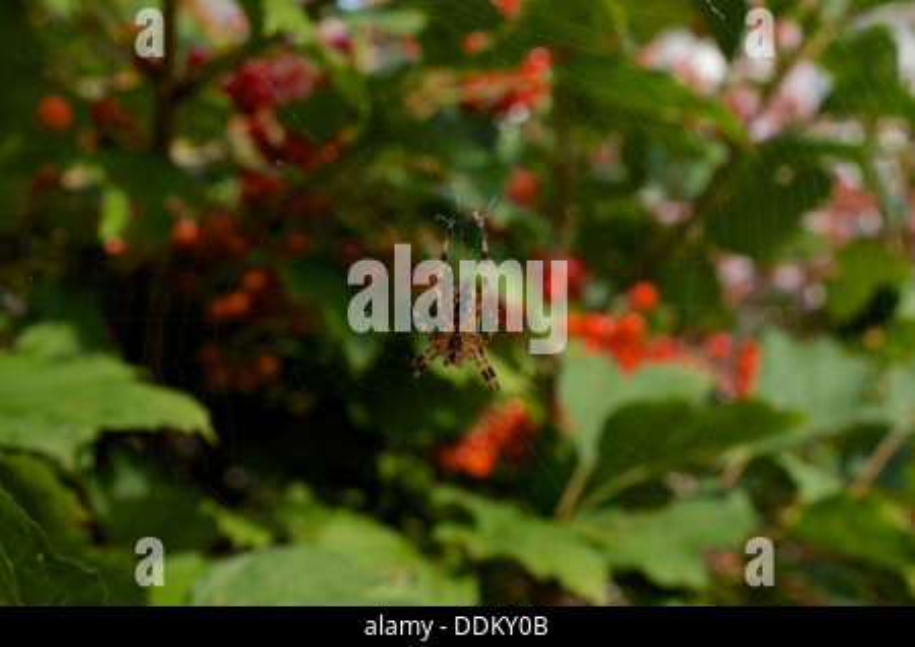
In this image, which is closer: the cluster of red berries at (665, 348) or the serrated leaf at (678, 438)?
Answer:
serrated leaf
